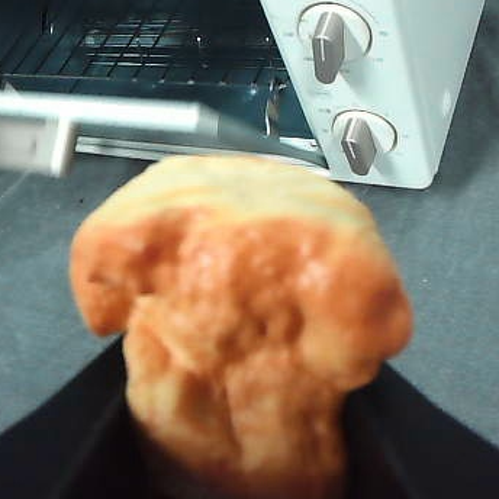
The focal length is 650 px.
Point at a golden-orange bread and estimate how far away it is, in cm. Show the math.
Position in the image: (245, 274)
Edge pixels: (126, 390), (395, 270)
Span in pixels = sqrt((395 - 126)^2 + (390 - 270)^2) = 295 px
Real span ≈ 3.8 cm
Depth = focal length * real span / span in pixels = 650 * 3.8 / 295 = 8.4 cm
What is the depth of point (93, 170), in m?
0.545
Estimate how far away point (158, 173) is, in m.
0.100
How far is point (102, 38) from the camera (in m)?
0.601
